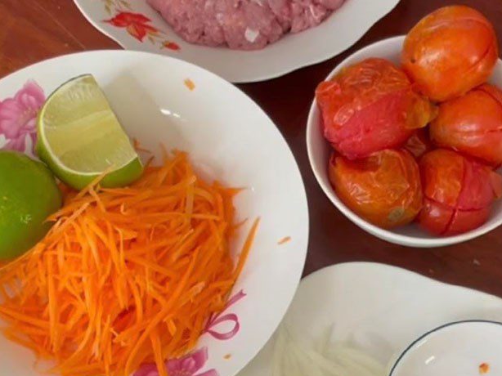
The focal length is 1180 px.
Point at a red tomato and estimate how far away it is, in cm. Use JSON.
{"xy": [370, 108], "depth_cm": 57.3}
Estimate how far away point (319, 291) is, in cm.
60.1
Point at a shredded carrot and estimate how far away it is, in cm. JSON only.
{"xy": [122, 275], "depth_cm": 56.2}
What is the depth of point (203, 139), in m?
0.607
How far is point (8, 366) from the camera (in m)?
0.572
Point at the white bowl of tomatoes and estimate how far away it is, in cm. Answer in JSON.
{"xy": [428, 134], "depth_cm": 60.8}
